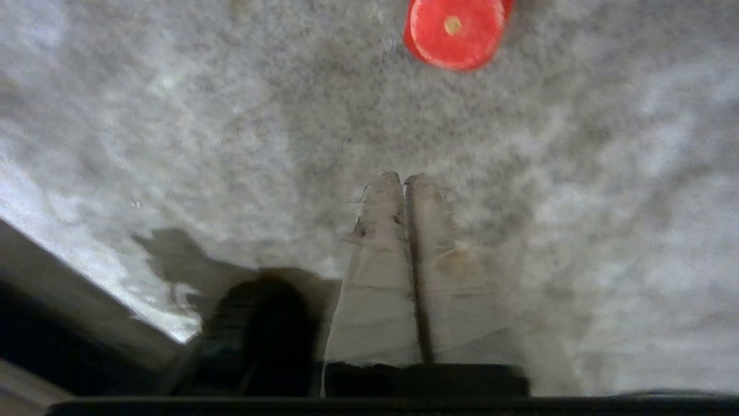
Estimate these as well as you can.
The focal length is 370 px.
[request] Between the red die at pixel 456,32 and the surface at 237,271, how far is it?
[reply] 411 mm
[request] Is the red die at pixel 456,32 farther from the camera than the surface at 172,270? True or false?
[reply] false
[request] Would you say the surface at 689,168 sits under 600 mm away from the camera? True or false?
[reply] true
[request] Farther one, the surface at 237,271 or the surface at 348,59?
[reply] the surface at 237,271
